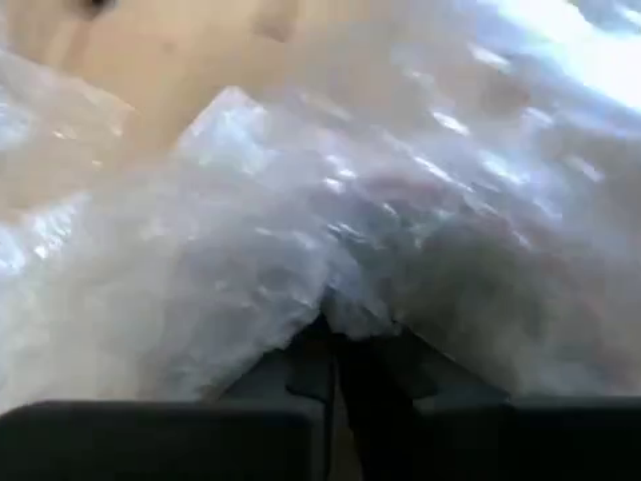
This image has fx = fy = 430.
How far is the bubble wrap at pixel (326, 289) from where the picture was taken?
[A] 9.9 cm
[B] 6.4 cm
[A]
Please tell me whether point (130, 40) or point (313, 330) is farther from the camera.
[A] point (130, 40)
[B] point (313, 330)
[A]
Please tell me the depth of point (19, 421) as seen from the camera.
[A] 5.3 cm
[B] 3.3 cm
[B]
Q: distance between the bubble wrap at pixel (326, 289) and point (313, 330)?
[A] 4.0 cm
[B] 1.9 cm
[B]
Farther one, point (130, 34) or point (293, 442)?
[A] point (130, 34)
[B] point (293, 442)
[A]
Is the distance from the camera to point (156, 83) greater than the distance to point (414, 365)?
[A] Yes
[B] No
[A]
